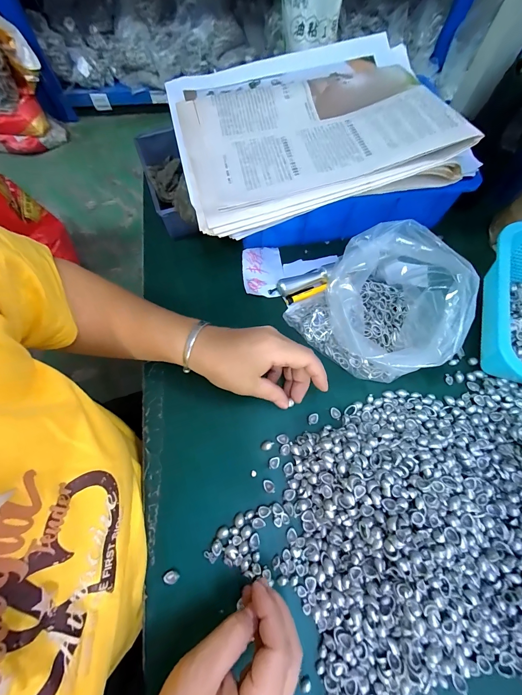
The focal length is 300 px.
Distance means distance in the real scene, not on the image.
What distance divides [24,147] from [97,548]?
2.011 metres

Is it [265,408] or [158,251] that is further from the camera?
[158,251]

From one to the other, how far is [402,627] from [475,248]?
433 millimetres

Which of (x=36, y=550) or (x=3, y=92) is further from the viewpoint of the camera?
(x=3, y=92)

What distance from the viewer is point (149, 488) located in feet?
0.981

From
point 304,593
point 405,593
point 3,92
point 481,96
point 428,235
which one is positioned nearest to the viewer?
point 405,593

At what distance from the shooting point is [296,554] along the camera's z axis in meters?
0.280

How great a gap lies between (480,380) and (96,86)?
81.25 inches

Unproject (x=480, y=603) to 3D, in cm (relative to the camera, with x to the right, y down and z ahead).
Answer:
(18.7, 21.9, 25.6)

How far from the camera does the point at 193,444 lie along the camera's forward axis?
1.024ft

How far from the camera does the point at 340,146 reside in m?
0.319

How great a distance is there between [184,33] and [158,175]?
4.983 ft

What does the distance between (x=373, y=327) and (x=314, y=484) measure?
7.06 inches

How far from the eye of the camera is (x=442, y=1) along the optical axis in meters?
1.279

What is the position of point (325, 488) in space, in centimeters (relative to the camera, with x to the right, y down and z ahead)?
(6.2, 13.5, 28.8)

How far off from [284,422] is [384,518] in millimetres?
124

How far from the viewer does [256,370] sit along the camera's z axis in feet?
0.890

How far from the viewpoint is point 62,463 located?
0.176 m

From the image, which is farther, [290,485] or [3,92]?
[3,92]

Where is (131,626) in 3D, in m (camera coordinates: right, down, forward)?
(-0.117, 0.252, 0.270)

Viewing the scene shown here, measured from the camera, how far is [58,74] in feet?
4.958

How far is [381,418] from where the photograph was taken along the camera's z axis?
319 mm

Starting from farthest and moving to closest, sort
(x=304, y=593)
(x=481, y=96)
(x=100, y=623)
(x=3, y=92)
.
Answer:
(x=3, y=92), (x=481, y=96), (x=304, y=593), (x=100, y=623)
